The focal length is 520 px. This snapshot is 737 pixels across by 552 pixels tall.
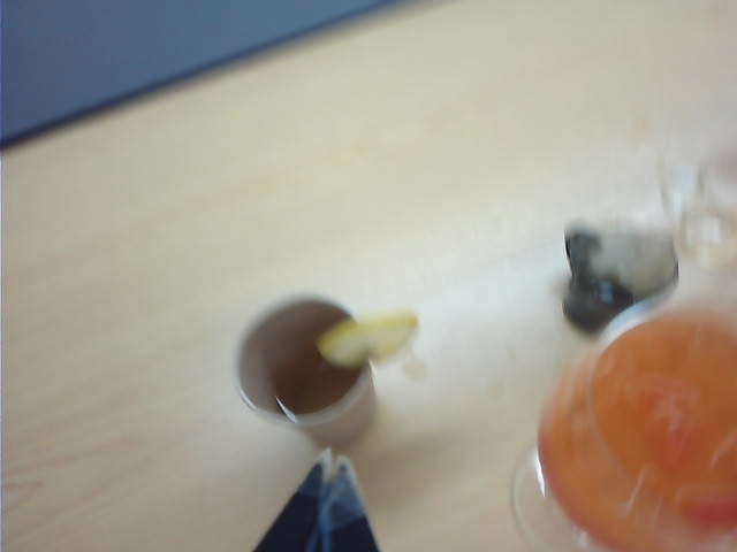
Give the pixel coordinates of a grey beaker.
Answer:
(610, 277)

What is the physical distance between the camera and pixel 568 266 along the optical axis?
1.271 ft

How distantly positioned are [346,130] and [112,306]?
260mm

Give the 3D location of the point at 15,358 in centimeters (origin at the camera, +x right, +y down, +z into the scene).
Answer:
(-28.9, 6.5, 41.8)

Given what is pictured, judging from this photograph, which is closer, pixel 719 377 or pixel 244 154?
pixel 719 377

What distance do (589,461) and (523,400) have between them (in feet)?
0.652

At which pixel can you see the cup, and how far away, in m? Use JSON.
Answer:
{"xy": [302, 373], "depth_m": 0.348}

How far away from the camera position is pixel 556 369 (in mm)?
347

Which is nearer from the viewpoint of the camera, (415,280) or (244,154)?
(415,280)

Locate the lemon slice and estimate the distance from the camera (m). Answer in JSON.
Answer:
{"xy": [366, 336], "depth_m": 0.262}

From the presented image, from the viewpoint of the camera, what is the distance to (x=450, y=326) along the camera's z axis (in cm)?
37.6

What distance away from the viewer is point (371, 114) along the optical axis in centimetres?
51.0

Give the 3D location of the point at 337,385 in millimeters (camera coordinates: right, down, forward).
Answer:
(-27, 74, 354)

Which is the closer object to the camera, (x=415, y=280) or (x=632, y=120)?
(x=415, y=280)

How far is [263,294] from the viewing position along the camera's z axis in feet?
1.359

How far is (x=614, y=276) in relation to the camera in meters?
0.355

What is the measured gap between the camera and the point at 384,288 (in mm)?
401

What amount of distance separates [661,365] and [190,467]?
304 millimetres

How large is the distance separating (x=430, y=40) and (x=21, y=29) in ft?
1.358

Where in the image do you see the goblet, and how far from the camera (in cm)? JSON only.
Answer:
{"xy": [645, 431], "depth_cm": 14.6}

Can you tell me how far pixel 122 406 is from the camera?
0.382m
